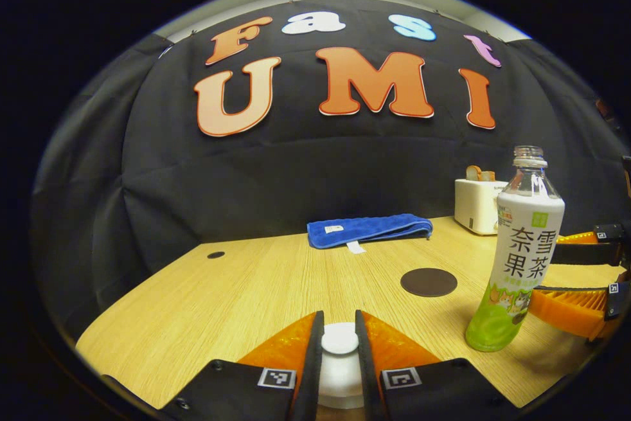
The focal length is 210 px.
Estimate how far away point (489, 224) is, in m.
0.449
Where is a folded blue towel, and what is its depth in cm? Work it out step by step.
Position in the image: (368, 229)
Opposite edges: (308, 236), (431, 222)
Size in the image = sqrt((431 - 308)**2 + (236 - 222)**2) = 124 px
Physical size ~ 35.2 cm
Depth = focal length * physical size / size in the image = 210 * 35.2 / 124 = 59.6 cm
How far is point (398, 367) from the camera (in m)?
0.076
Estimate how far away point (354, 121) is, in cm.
52.3
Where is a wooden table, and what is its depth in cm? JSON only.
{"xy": [233, 301], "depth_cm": 30.7}
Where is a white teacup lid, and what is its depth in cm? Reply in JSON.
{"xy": [340, 343], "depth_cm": 10.6}
